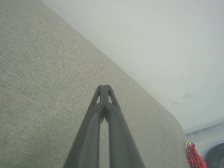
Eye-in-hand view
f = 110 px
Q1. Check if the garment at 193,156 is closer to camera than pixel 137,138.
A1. No

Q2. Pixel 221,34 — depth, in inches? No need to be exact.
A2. 22 inches

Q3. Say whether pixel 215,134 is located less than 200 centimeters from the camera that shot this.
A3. Yes

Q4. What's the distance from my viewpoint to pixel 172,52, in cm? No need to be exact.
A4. 62 centimeters

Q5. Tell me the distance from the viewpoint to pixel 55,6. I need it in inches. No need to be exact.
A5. 20 inches

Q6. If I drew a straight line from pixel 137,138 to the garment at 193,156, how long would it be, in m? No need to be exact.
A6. 0.35 meters

